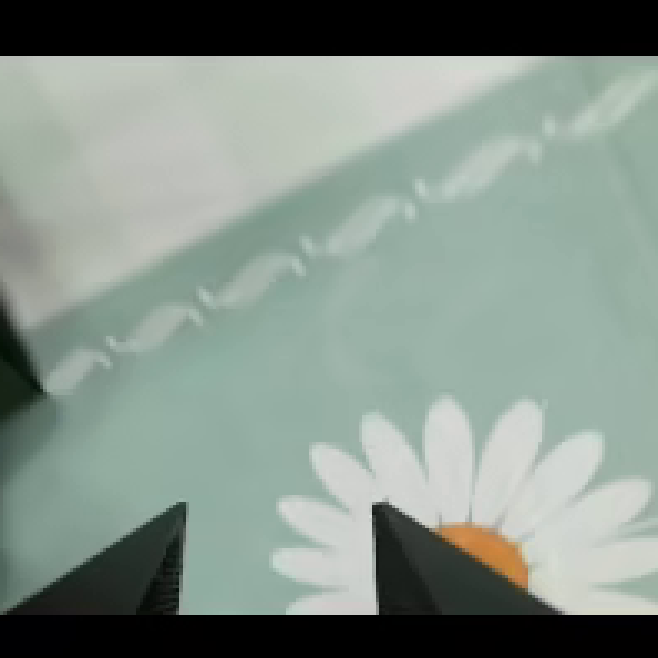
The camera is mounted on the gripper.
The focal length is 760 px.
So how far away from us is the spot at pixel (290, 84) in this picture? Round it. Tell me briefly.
Depth: 9 inches.
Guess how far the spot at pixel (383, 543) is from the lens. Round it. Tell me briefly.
7 inches.
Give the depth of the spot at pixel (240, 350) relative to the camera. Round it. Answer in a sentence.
The depth is 10 inches.
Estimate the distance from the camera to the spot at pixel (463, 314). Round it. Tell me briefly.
Estimated at 9 inches.
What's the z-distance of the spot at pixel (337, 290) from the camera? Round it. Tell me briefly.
Looks like 9 inches.
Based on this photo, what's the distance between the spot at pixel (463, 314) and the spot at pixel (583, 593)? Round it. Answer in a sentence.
I'd say 4 inches.
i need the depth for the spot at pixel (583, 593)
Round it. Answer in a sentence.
The camera is 10 inches from the spot at pixel (583, 593).
